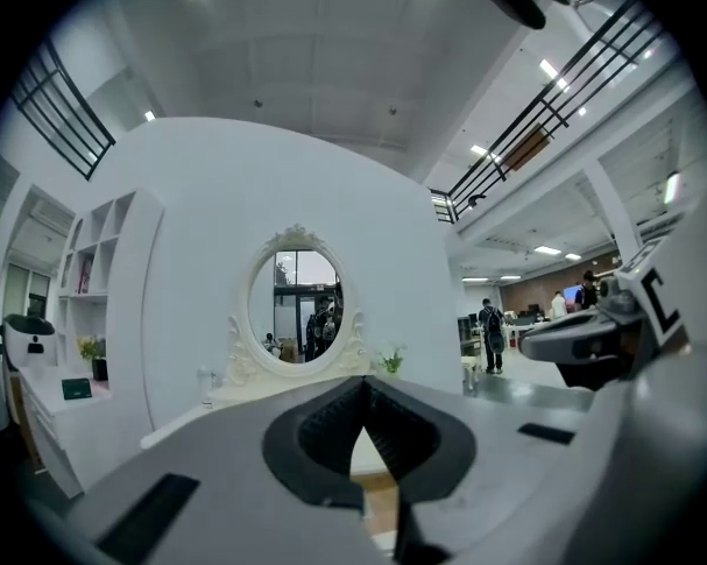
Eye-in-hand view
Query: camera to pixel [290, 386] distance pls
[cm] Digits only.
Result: 69.3
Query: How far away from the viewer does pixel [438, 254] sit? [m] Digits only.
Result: 1.052
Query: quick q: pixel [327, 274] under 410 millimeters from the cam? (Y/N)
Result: N
